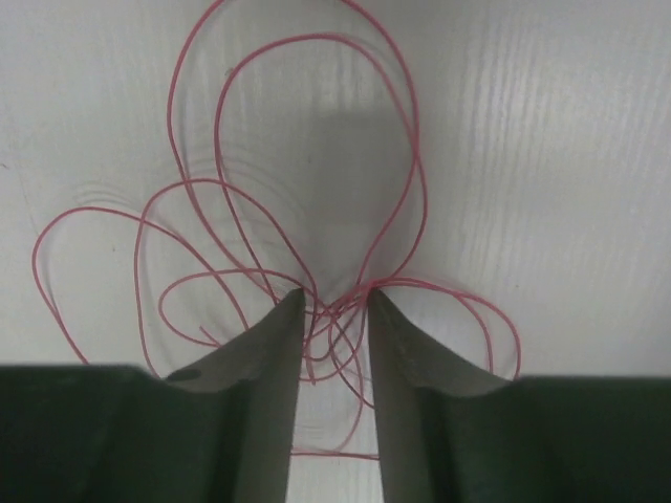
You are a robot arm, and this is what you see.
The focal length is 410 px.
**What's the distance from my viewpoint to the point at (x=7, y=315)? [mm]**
186 millimeters

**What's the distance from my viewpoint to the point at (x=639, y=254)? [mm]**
132 millimeters

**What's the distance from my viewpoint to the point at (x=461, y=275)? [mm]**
144 millimeters

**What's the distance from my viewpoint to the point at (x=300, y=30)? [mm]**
119 millimeters

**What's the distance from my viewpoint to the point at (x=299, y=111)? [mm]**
129 millimeters

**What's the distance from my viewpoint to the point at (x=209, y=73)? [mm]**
128 millimeters

